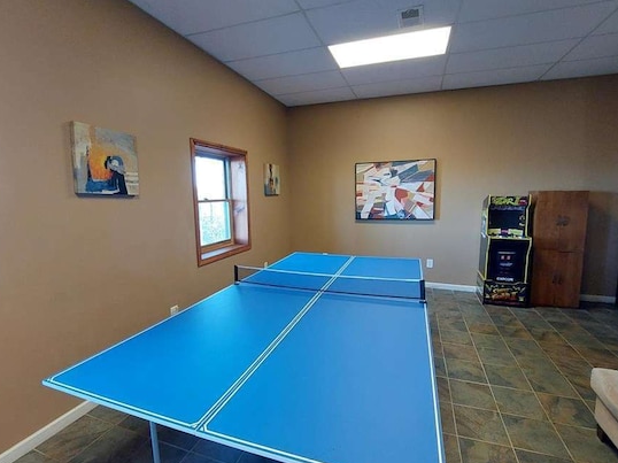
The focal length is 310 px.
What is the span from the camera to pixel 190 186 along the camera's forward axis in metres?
2.91

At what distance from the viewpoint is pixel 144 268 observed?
8.03 feet

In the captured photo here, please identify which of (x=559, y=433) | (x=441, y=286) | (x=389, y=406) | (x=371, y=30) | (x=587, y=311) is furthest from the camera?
(x=441, y=286)

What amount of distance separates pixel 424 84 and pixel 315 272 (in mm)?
2825

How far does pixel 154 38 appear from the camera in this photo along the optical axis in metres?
2.48

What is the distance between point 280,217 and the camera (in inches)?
187

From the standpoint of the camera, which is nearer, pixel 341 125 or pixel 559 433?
pixel 559 433

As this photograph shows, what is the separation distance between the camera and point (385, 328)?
164 cm

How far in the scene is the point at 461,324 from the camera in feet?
10.7

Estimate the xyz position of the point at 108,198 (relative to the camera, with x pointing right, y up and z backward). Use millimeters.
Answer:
(-1363, 224, -2152)

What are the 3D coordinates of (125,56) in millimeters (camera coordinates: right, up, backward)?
(-1294, 1231, -2258)

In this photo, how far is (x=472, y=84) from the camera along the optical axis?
12.8 ft

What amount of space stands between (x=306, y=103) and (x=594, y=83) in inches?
139

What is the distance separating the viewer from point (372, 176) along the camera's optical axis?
14.9 feet

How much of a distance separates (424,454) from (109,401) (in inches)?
40.3

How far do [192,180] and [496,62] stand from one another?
3314mm

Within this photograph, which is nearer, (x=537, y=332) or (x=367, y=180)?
(x=537, y=332)

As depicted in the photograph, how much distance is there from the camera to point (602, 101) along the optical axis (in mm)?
3618

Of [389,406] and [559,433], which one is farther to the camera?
[559,433]

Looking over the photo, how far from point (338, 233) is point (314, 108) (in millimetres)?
1924

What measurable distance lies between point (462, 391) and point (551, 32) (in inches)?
119

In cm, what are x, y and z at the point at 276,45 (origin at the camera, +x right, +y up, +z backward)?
(-30, 169, -289)

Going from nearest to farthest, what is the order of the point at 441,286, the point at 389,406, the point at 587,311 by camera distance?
the point at 389,406 < the point at 587,311 < the point at 441,286
